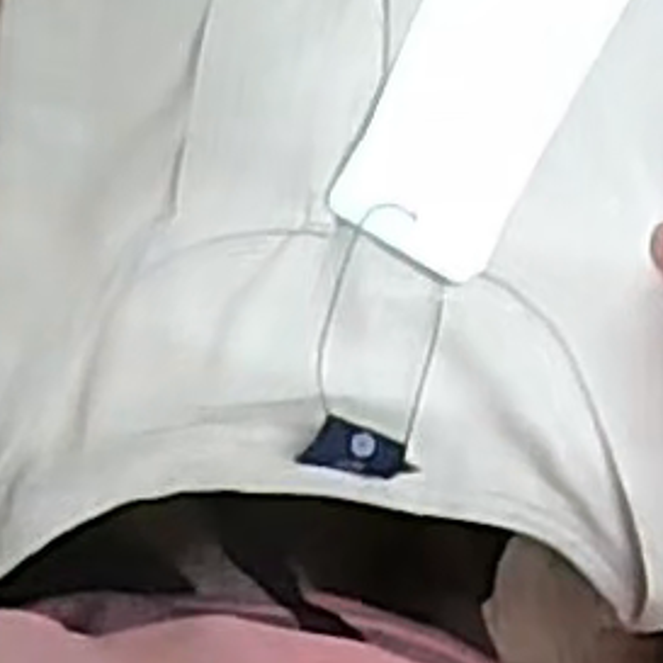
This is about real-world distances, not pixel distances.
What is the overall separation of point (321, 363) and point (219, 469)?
43mm

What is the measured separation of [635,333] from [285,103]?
0.396ft

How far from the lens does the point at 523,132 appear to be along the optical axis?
1.433ft

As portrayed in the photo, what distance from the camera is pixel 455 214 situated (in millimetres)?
435

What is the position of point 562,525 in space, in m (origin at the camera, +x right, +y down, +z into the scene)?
(0.065, 0.055, 0.453)

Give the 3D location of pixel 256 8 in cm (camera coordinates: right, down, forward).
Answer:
(-2.0, -8.7, 42.4)

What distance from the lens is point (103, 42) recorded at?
423 millimetres

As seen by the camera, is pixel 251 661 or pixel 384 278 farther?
pixel 384 278

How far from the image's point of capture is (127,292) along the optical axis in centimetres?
42.8

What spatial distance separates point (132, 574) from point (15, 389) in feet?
2.382

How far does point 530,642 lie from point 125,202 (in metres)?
1.008

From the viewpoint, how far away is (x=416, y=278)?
1.424 ft

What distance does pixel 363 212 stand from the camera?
1.411 feet

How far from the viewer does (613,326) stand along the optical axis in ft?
1.491

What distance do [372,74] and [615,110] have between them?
0.233 feet

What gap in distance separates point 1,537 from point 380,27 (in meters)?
0.172

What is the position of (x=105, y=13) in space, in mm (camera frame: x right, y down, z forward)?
(-61, -85, 423)

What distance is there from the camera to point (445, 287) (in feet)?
1.430

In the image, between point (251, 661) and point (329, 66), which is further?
point (329, 66)

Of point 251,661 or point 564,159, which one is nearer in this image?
point 251,661

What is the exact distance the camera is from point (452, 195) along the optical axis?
43.5 centimetres
